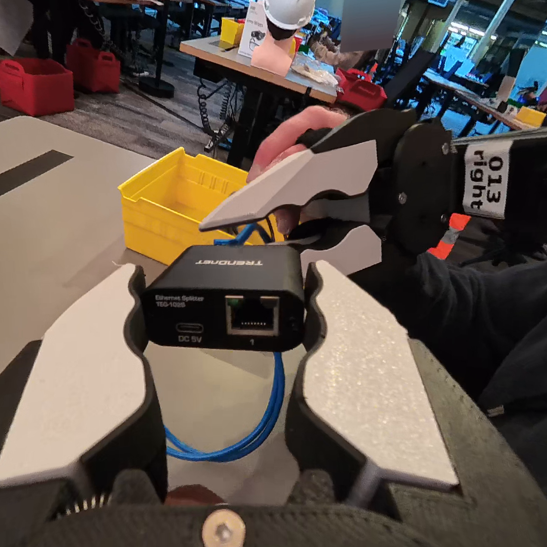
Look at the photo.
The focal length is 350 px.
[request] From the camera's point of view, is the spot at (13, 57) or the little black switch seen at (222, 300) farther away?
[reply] spot at (13, 57)
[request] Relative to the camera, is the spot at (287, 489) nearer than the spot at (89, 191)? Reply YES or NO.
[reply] YES
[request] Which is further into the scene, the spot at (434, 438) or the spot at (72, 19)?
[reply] spot at (72, 19)
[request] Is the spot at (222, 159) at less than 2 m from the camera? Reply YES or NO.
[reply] NO
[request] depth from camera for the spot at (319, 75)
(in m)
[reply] 1.83
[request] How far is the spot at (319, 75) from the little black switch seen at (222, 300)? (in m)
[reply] 1.99
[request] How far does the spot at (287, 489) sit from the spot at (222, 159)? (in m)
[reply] 2.70
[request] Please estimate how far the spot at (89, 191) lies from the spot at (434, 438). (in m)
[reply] 0.68
